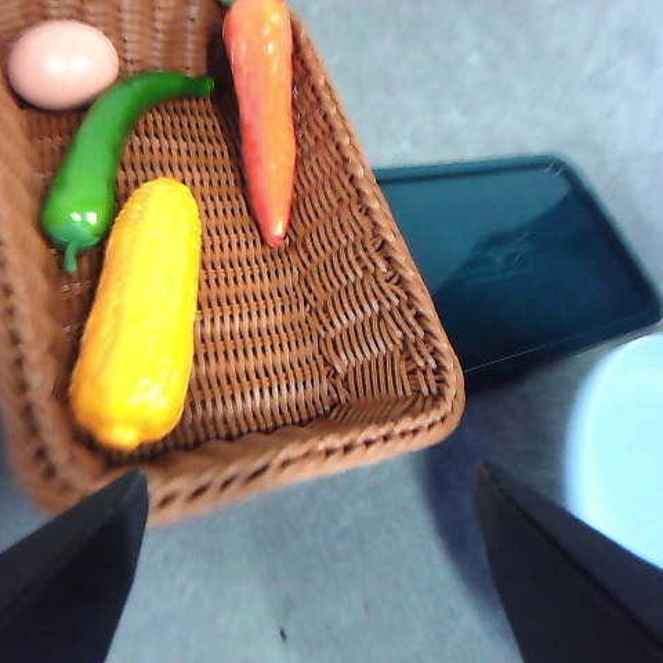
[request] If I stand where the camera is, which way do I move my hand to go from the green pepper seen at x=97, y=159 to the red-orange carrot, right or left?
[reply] Right
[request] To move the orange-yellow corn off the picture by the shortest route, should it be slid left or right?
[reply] Left
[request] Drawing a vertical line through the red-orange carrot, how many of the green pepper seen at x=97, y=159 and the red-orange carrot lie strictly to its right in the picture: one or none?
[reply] None
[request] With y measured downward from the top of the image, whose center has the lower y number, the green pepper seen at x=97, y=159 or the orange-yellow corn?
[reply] The green pepper
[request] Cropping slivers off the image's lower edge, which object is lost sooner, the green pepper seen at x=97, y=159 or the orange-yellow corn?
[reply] The orange-yellow corn
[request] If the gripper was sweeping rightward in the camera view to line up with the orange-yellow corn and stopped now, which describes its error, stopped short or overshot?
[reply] Overshot
